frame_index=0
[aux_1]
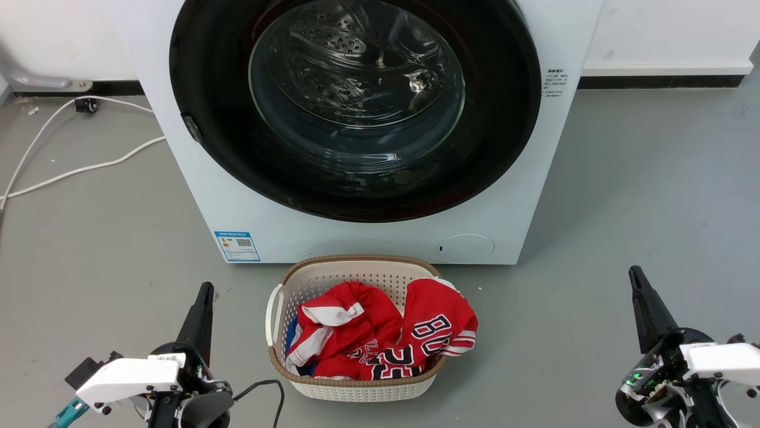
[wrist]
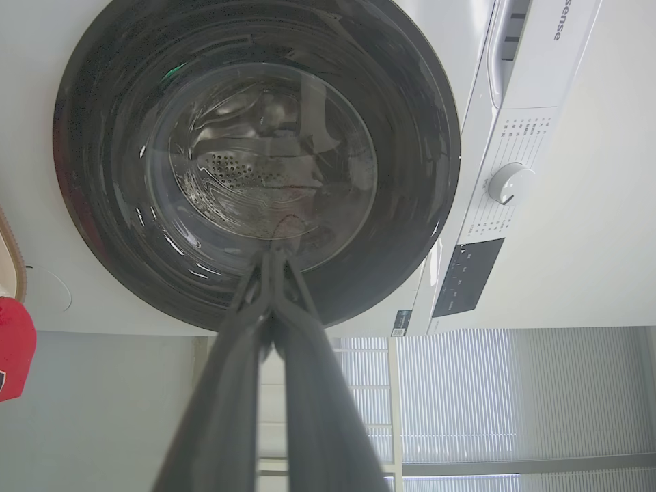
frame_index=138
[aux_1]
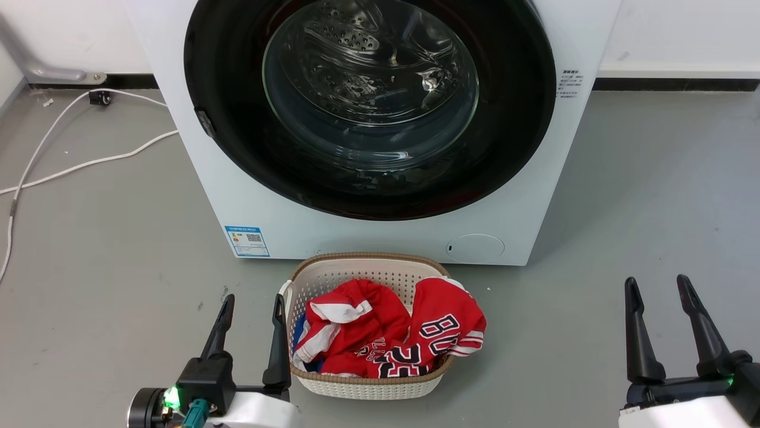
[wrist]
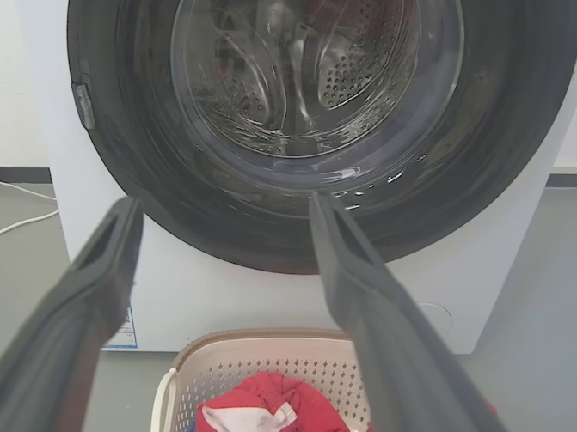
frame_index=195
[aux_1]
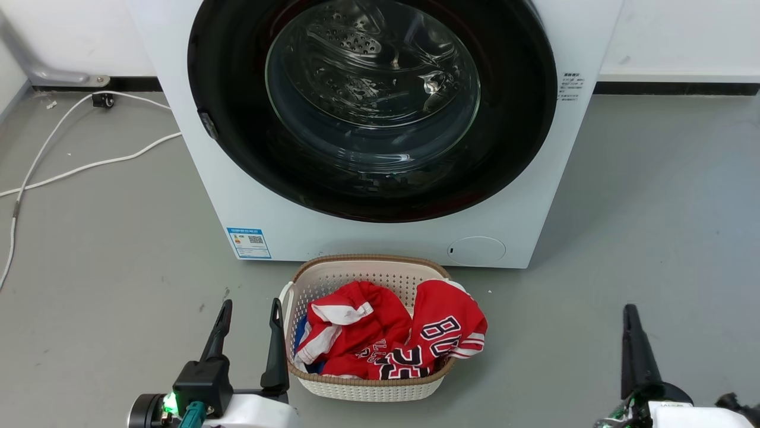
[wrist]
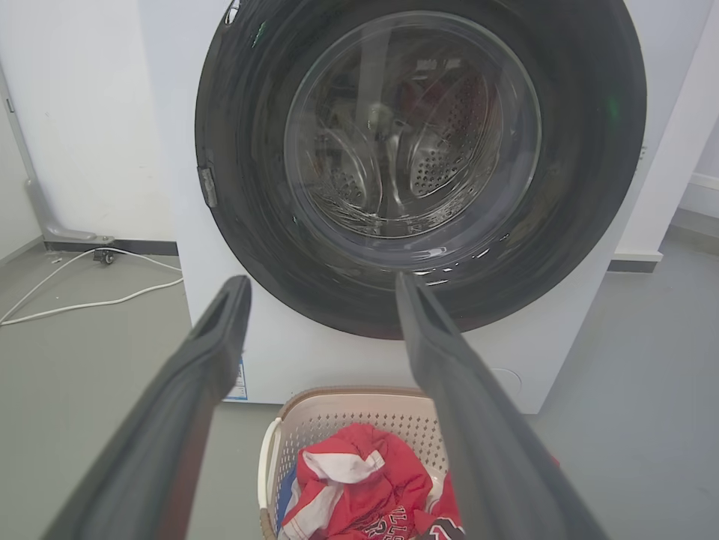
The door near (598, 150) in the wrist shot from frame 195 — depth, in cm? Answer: 40.3 centimeters
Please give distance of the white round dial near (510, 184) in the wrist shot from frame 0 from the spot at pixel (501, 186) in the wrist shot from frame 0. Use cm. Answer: 1.4 centimeters
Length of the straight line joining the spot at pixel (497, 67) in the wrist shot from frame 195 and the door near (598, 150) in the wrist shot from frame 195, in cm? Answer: 14.2 centimeters
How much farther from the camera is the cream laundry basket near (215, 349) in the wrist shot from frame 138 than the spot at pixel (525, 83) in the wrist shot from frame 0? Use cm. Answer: 14.6 centimeters
